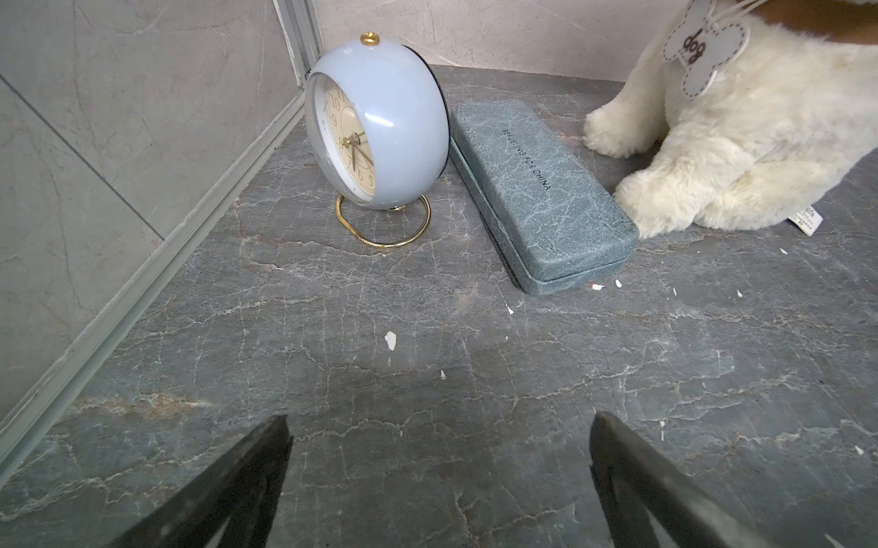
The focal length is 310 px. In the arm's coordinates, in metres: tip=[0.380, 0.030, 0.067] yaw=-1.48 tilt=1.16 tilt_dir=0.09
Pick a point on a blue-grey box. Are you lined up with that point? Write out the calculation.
Blue-grey box: pixel (562, 231)
Where the gripper would land, going straight down: (438, 465)
Gap right in the image ≈ 0.071 m
Gap up in the image ≈ 0.102 m
Image right, in the arm's axes = (cos(yaw), sin(yaw)) = (cos(-1.48), sin(-1.48)) = (0.091, -0.996)
Image up, in the arm's axes = (-sin(yaw), cos(yaw)) = (0.996, 0.091)
Move = gap right · image right + gap up · image up = 0.071 · (0.091, -0.996) + 0.102 · (0.996, 0.091) = (0.108, -0.061) m
New position = tip + move = (0.380, 0.030) + (0.108, -0.061) = (0.488, -0.031) m
Length of the move = √(0.108² + (-0.061)²) = 0.124 m
Lined up (within 0.02 m)? 0.124 ≥ 0.02, so no
